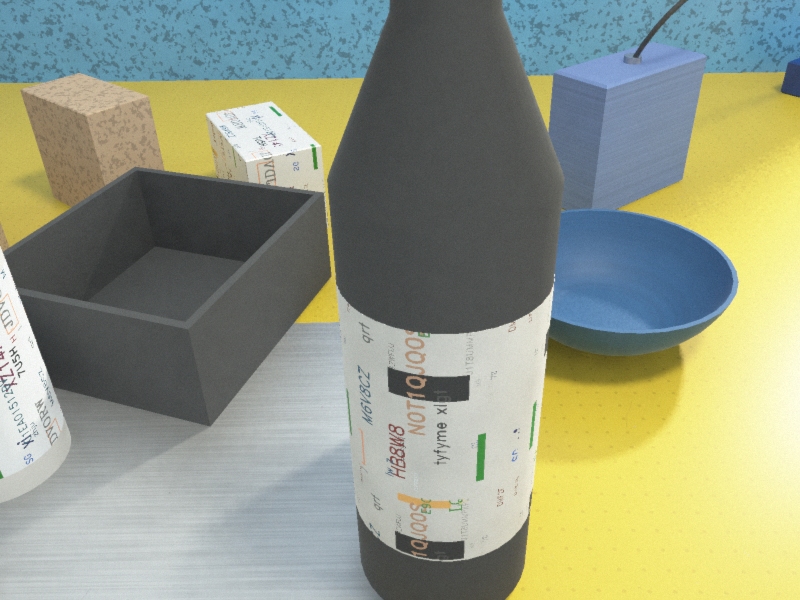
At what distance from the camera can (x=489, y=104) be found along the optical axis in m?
0.206

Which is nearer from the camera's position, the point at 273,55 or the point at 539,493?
the point at 539,493

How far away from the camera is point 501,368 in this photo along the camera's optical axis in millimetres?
243

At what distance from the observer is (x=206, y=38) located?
91.7cm

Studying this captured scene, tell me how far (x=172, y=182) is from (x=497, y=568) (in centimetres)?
36.8

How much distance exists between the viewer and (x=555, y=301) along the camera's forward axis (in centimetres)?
50.7

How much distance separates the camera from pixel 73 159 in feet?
1.996

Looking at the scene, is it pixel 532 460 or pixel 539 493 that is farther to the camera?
pixel 539 493

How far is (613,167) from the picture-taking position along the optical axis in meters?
0.593

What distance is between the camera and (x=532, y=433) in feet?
0.912

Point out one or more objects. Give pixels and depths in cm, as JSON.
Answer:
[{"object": "box", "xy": [90, 133], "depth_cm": 56.8}]

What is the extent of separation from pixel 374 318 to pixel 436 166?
0.181 ft

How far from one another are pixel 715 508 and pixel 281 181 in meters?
0.373

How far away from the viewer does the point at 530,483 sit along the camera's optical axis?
29.7cm

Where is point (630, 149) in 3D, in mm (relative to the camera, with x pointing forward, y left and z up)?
(596, -183, 120)

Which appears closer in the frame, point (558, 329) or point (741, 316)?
point (558, 329)

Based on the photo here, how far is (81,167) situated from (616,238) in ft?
1.385

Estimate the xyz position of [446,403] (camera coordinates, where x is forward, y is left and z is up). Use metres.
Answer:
(0.246, -0.015, -0.034)
